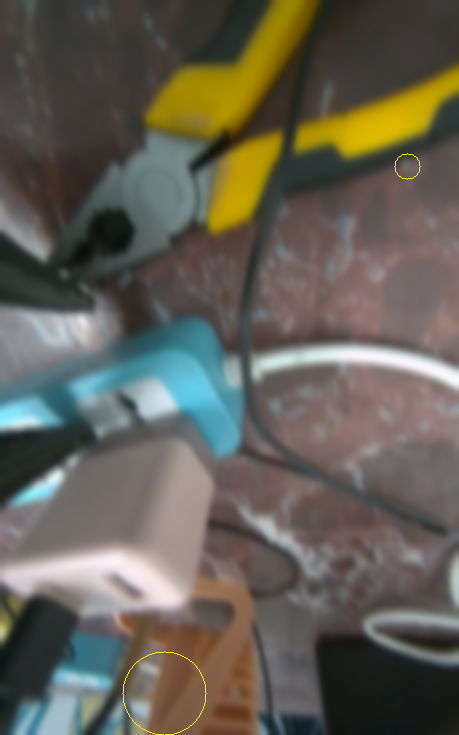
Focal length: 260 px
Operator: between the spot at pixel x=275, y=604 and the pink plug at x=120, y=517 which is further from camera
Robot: spot at pixel x=275, y=604
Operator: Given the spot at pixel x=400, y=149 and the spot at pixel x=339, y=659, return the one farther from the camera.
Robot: spot at pixel x=339, y=659
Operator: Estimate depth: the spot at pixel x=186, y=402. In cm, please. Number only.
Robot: 8.8
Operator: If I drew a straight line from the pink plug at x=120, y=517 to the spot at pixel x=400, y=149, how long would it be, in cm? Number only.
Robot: 11.6
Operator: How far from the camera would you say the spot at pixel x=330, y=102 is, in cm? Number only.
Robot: 7.2
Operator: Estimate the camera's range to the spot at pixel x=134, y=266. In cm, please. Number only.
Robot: 9.5
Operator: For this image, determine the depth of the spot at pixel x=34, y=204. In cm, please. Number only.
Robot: 8.9
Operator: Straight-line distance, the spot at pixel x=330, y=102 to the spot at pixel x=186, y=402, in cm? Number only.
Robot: 9.7
